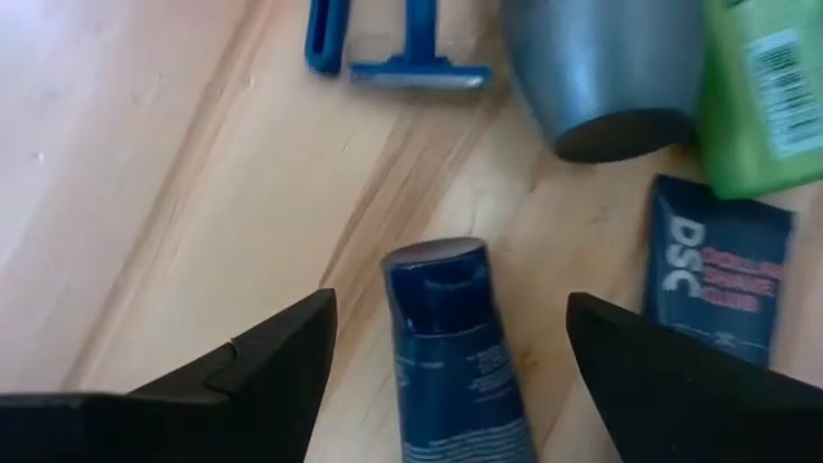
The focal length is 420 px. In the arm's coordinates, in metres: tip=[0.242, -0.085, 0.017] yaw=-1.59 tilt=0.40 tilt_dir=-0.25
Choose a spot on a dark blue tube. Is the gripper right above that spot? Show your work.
Dark blue tube: at (453, 354)
Spot straight below the gripper: (453, 308)
Error right in the image ≈ -0.001 m
Error up in the image ≈ -0.011 m
Image right, in the arm's axes = (cos(yaw), sin(yaw)) = (cos(-1.59), sin(-1.59)) = (-0.019, -1.000)
Image up, in the arm's axes = (-sin(yaw), cos(yaw)) = (1.000, -0.019)
Move = error right * image right + error up * image up = -0.001 * (-0.019, -1.000) + (-0.011) * (1.000, -0.019) = (-0.011, 0.001) m
Target = tip + move = (0.242, -0.085) + (-0.011, 0.001) = (0.231, -0.084) m
Length of the move = sqrt((-0.011)^2 + 0.001^2) = 0.011 m
Lined up (within 0.02 m)? 0.011 < 0.02, so yes
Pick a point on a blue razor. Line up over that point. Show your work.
Blue razor: at (418, 58)
Spot straight below the gripper: (453, 308)
Error right in the image ≈ -0.009 m
Error up in the image ≈ 0.068 m
Image right, in the arm's axes = (cos(yaw), sin(yaw)) = (cos(-1.59), sin(-1.59)) = (-0.019, -1.000)
Image up, in the arm's axes = (-sin(yaw), cos(yaw)) = (1.000, -0.019)
Move = error right * image right + error up * image up = -0.009 * (-0.019, -1.000) + 0.068 * (1.000, -0.019) = (0.068, 0.008) m
Target = tip + move = (0.242, -0.085) + (0.068, 0.008) = (0.310, -0.077) m
Length of the move = sqrt(0.068^2 + 0.008^2) = 0.068 m
Already lined up (within 0.02 m)? 0.068 >= 0.02, so no
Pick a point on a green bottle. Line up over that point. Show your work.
Green bottle: at (759, 89)
Spot straight below the gripper: (453, 308)
Error right in the image ≈ 0.079 m
Error up in the image ≈ 0.058 m
Image right, in the arm's axes = (cos(yaw), sin(yaw)) = (cos(-1.59), sin(-1.59)) = (-0.019, -1.000)
Image up, in the arm's axes = (-sin(yaw), cos(yaw)) = (1.000, -0.019)
Move = error right * image right + error up * image up = 0.079 * (-0.019, -1.000) + 0.058 * (1.000, -0.019) = (0.056, -0.080) m
Target = tip + move = (0.242, -0.085) + (0.056, -0.080) = (0.298, -0.165) m
Length of the move = sqrt(0.056^2 + (-0.080)^2) = 0.098 m
Already lined up (within 0.02 m)? 0.098 >= 0.02, so no
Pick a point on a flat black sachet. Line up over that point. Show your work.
Flat black sachet: at (714, 278)
Spot straight below the gripper: (453, 308)
Error right in the image ≈ 0.080 m
Error up in the image ≈ 0.007 m
Image right, in the arm's axes = (cos(yaw), sin(yaw)) = (cos(-1.59), sin(-1.59)) = (-0.019, -1.000)
Image up, in the arm's axes = (-sin(yaw), cos(yaw)) = (1.000, -0.019)
Move = error right * image right + error up * image up = 0.080 * (-0.019, -1.000) + 0.007 * (1.000, -0.019) = (0.005, -0.080) m
Target = tip + move = (0.242, -0.085) + (0.005, -0.080) = (0.247, -0.165) m
Length of the move = sqrt(0.005^2 + (-0.080)^2) = 0.080 m
Already lined up (within 0.02 m)? 0.080 >= 0.02, so no
